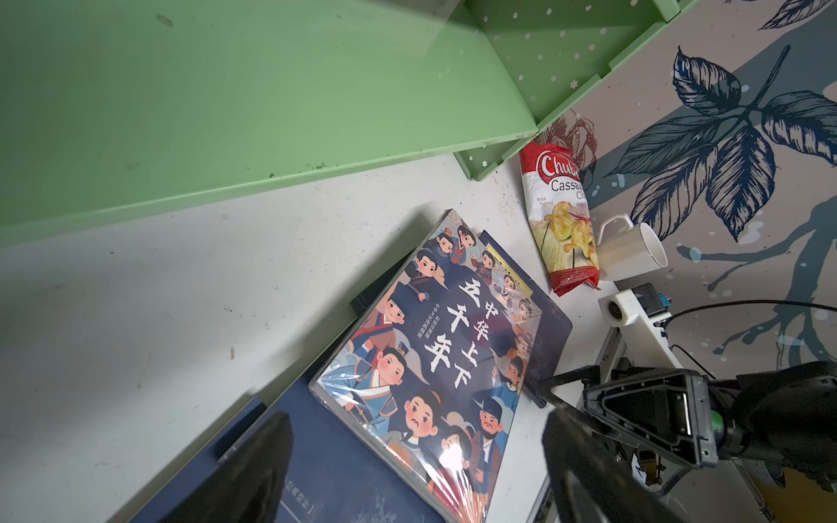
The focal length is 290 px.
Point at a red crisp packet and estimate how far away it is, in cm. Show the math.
Pixel: (553, 189)
Edge pixels: (544, 144), (574, 288)
Size in the image = √((574 - 544)² + (288 - 144)²) = 147 px
Actual size ≈ 25.1 cm
Distance from the camera = focal length × actual size / size in the image = 290 × 25.1 / 147 = 49.5 cm
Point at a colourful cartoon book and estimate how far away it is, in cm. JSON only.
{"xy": [420, 382], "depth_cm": 24.8}
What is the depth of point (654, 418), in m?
0.249
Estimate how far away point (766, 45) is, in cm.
44.5
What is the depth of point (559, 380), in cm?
32.7
